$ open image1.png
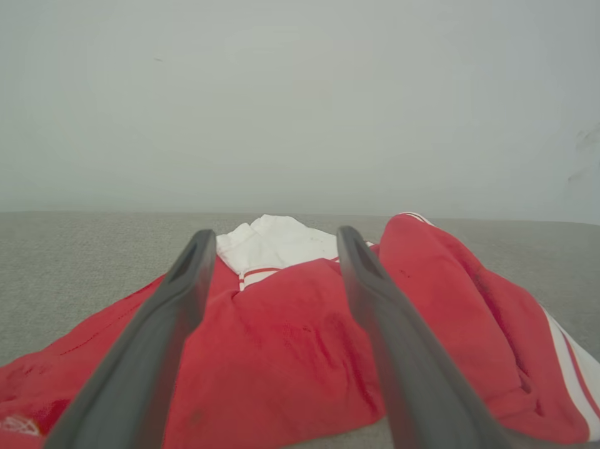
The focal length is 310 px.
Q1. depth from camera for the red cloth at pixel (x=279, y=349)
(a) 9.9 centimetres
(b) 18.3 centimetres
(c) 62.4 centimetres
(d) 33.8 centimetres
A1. (b)

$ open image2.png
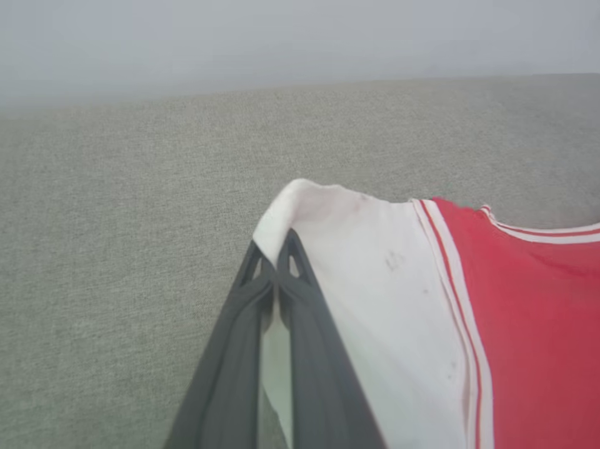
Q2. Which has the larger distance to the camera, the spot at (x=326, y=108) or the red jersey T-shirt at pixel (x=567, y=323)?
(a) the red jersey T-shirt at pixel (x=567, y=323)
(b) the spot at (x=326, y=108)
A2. (b)

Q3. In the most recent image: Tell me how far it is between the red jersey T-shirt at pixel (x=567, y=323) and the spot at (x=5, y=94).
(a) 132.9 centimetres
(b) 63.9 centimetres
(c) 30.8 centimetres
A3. (b)

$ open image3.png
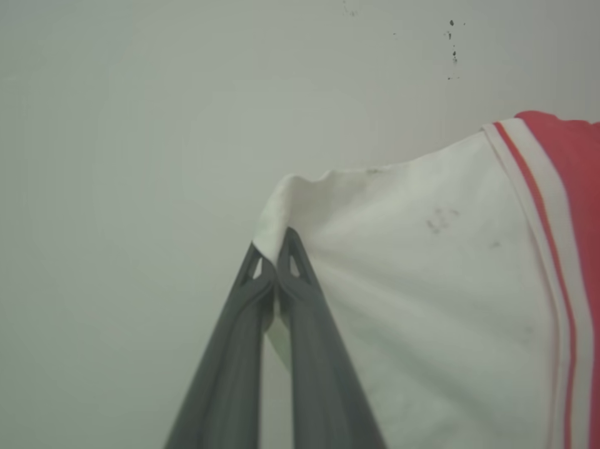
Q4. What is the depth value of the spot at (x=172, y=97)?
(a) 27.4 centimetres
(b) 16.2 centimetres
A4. (a)

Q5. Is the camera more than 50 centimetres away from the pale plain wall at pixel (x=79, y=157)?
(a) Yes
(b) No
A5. (b)

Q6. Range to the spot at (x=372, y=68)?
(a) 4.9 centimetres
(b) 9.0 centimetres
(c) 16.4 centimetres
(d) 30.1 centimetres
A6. (d)

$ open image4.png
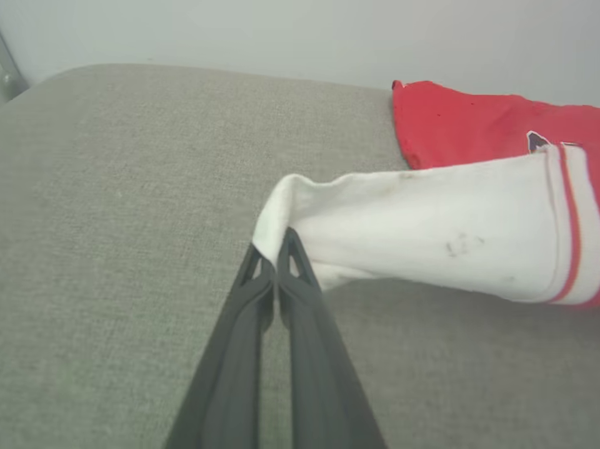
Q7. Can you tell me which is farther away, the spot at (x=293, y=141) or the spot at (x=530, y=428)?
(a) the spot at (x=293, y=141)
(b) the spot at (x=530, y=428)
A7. (a)

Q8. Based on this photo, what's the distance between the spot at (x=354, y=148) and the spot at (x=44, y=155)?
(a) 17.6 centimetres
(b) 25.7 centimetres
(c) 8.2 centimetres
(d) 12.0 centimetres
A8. (b)

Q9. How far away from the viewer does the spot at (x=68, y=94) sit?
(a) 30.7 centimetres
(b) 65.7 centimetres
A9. (a)

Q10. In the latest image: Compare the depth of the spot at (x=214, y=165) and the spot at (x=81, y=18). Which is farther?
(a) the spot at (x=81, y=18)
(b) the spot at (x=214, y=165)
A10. (a)

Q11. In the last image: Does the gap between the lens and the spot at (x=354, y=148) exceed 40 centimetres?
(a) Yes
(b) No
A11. (b)

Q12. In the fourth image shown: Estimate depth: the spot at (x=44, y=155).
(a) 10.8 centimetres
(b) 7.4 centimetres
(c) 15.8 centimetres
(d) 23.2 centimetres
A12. (d)

